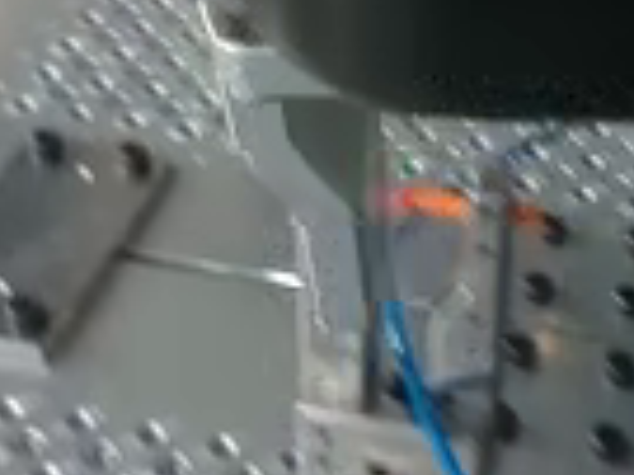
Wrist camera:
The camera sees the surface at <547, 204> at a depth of 18.6in.
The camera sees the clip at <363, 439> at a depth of 9.1in.
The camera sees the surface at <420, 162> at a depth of 19.5in.
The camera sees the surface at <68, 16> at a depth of 22.6in.
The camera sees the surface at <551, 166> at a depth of 19.3in.
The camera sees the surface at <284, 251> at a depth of 18.0in.
